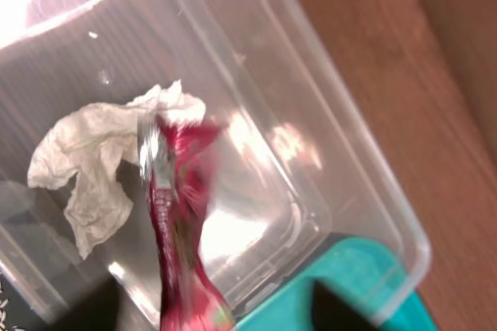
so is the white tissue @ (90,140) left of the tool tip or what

yes

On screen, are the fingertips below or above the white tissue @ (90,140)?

The fingertips appear below the white tissue @ (90,140) in the picture.

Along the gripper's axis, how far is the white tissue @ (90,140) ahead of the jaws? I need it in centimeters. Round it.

13 cm more.

